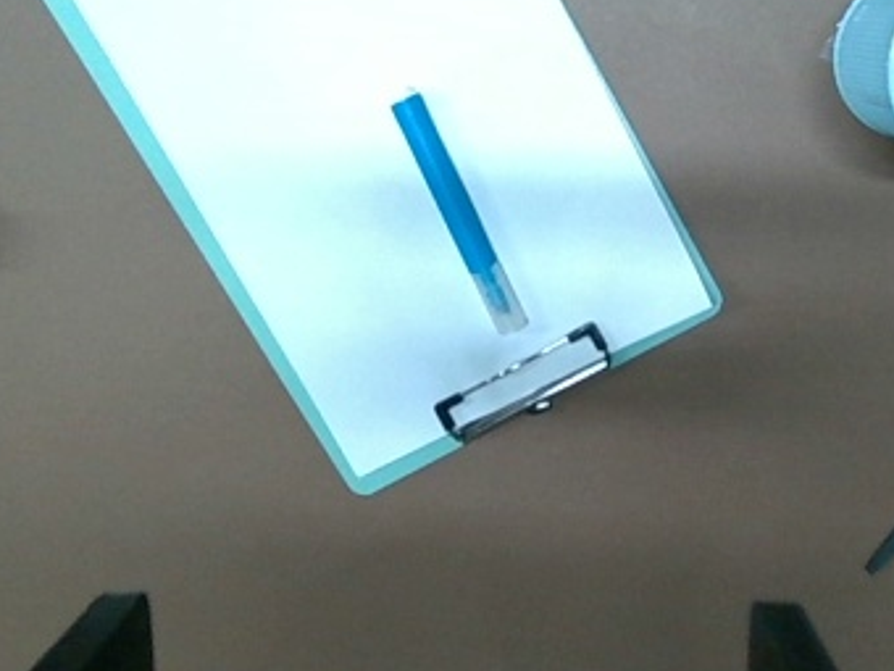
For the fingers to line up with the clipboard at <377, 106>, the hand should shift 0.060 m to the left.
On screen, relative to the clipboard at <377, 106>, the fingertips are lower.
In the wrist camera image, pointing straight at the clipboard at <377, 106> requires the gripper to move up.
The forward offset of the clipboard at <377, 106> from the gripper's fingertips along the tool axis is 0.354 m.
